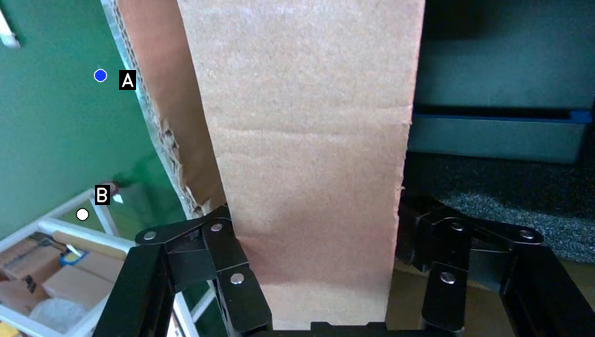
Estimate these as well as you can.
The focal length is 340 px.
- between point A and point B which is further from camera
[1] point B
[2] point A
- [1] point B
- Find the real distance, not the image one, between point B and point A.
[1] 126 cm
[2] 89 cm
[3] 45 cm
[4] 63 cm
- [2] 89 cm
